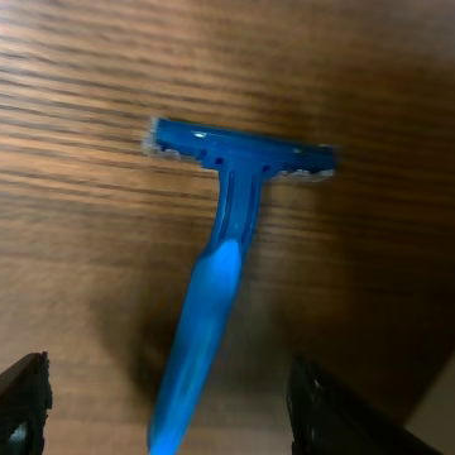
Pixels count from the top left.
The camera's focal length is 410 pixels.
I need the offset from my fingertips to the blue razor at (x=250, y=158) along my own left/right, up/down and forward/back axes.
1.8 centimeters right, 4.6 centimeters up and 1.8 centimeters forward from the fingertips.
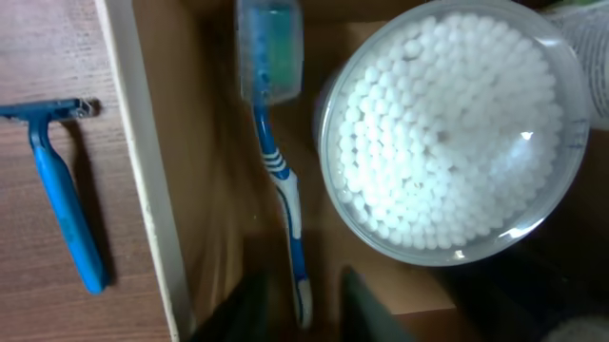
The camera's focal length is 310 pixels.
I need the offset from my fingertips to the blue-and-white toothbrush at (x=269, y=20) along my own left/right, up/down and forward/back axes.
1.2 centimeters left, 7.2 centimeters up and 4.8 centimeters forward from the fingertips.
